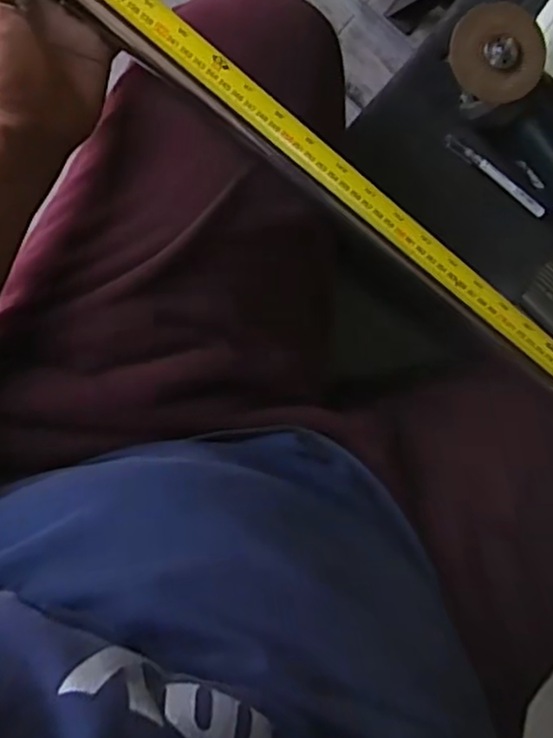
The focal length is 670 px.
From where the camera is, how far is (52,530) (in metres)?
0.355

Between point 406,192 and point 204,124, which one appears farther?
point 406,192

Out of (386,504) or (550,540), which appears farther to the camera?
(550,540)

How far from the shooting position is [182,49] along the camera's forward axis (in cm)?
38.0

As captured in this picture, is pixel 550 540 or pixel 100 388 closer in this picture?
pixel 100 388

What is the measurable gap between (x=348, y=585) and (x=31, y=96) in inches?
12.80

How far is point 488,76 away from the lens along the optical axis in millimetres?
553

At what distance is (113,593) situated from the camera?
338 millimetres

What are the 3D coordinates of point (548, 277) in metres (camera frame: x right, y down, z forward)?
(0.432, -0.147, 1.028)

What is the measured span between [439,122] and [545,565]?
406mm

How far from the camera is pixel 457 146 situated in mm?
636

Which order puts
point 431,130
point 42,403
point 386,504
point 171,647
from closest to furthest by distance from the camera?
point 171,647, point 42,403, point 386,504, point 431,130

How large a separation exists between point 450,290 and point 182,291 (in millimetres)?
184

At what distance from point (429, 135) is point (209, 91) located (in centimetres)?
31.9

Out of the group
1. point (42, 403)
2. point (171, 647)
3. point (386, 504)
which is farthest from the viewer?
point (386, 504)

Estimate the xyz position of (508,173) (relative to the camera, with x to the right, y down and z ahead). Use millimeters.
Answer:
(234, -196, 633)

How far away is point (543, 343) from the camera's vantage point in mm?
472

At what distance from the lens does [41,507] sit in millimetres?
379

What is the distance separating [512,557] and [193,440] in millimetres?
267

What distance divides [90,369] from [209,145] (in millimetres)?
164

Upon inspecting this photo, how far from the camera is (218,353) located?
45.8 centimetres

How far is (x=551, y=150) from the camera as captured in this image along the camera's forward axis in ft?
1.946

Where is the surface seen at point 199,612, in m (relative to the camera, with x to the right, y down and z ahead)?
(-0.033, 0.105, 0.335)
